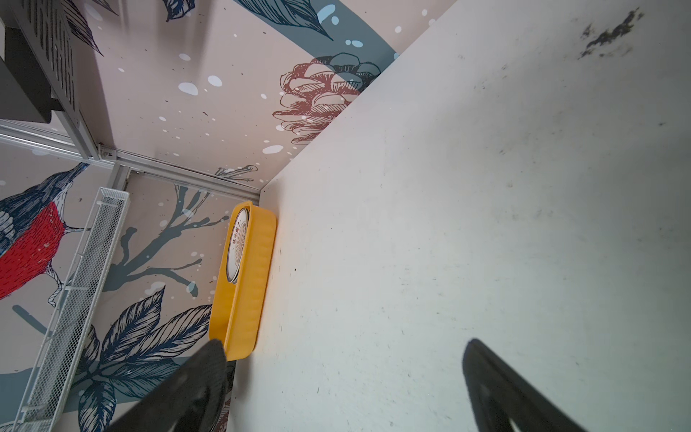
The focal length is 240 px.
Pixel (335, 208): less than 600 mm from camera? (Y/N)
Y

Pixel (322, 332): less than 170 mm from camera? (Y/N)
N

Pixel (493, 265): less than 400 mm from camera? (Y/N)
Y

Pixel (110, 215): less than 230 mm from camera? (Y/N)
N

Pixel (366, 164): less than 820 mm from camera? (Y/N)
Y

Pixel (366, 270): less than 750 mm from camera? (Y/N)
Y

